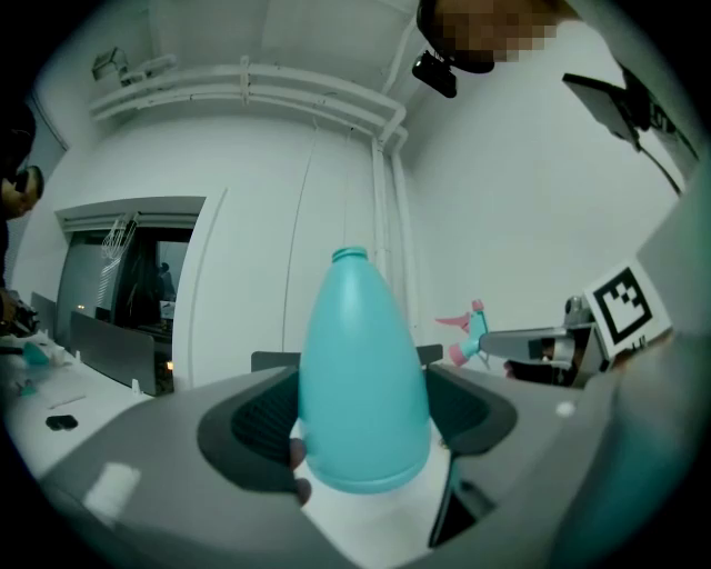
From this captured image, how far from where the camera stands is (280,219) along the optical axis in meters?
0.844

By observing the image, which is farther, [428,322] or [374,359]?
[428,322]

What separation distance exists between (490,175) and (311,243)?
43.99 inches

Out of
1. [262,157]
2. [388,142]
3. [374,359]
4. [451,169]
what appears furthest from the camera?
[388,142]

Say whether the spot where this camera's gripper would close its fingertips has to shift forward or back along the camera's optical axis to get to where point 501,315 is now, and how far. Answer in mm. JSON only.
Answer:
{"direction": "forward", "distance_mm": 535}

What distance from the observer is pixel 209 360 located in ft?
1.885

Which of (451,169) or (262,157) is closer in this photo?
(262,157)

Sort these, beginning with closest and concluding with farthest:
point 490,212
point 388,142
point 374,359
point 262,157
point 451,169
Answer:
point 374,359 < point 490,212 < point 262,157 < point 451,169 < point 388,142

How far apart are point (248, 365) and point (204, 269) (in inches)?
19.85

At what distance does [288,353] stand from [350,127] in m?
1.769

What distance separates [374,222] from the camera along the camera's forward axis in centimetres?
107.6

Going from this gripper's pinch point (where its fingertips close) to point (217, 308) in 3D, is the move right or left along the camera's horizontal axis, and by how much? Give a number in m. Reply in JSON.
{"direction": "left", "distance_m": 0.667}

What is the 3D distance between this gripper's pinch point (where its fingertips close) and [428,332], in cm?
104.4

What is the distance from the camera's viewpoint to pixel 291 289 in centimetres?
79.8

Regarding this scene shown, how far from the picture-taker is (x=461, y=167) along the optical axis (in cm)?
91.0

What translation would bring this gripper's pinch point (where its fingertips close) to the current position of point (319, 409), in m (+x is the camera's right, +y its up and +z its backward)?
(-0.024, 0.001, 0.051)

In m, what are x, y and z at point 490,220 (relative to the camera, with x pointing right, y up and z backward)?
(0.712, 0.340, -0.738)

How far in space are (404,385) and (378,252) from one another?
918mm

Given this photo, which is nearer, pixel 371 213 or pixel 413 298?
pixel 413 298

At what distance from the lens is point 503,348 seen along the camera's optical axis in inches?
5.38

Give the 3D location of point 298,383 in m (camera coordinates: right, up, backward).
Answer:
(-0.030, -0.051, -0.074)

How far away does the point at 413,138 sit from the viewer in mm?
1408

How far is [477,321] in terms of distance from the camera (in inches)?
7.40

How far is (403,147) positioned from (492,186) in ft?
3.802

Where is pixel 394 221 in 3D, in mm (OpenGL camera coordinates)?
(259, 443, -1146)

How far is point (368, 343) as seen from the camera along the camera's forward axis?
0.219 ft

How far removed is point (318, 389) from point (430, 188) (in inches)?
59.15
